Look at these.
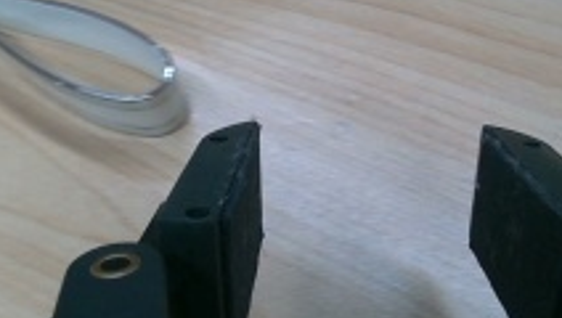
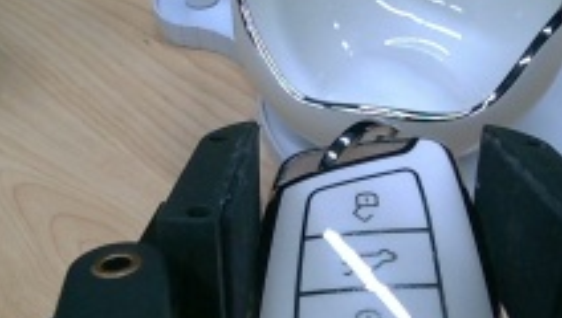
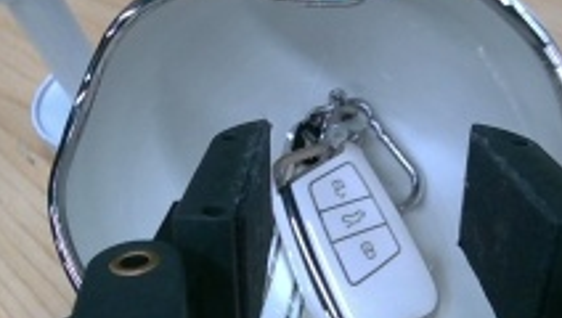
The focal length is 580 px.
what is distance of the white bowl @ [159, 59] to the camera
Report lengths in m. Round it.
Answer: 0.18 metres.
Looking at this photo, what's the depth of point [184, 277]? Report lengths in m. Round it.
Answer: 0.07 metres.
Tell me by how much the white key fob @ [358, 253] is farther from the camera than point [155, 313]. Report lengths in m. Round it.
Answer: 0.11 metres.
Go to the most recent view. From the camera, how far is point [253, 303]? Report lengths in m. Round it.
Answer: 0.08 metres.
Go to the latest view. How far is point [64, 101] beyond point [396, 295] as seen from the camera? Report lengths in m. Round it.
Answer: 0.10 metres.
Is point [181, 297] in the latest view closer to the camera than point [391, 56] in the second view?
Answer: Yes.
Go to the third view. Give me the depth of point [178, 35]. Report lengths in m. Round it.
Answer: 0.17 metres.
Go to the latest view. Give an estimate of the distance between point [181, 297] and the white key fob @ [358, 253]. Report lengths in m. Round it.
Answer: 0.11 metres.
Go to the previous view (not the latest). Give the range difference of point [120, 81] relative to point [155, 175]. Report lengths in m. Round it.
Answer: 0.04 metres.
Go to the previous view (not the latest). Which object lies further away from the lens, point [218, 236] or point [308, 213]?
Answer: Point [308, 213].
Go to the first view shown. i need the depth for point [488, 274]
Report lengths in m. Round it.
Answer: 0.09 metres.
